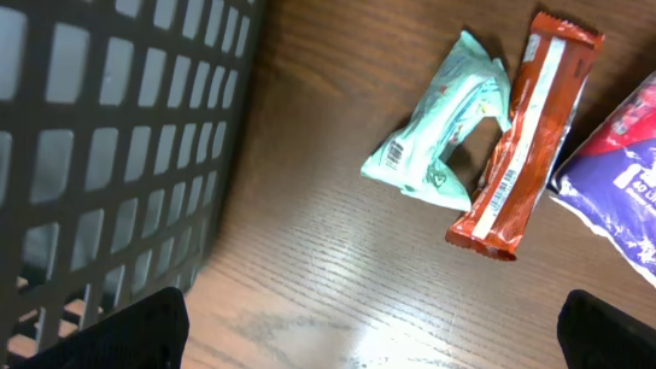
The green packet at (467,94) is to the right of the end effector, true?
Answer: yes
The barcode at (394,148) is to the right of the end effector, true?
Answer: yes
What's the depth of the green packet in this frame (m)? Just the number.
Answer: 0.249
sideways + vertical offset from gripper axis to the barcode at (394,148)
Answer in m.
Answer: right by 0.017 and down by 0.031
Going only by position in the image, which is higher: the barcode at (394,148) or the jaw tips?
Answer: the barcode at (394,148)
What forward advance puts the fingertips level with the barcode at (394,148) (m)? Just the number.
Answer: 0.179
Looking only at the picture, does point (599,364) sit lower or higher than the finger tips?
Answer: lower
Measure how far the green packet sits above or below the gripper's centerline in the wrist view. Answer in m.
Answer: up by 0.008
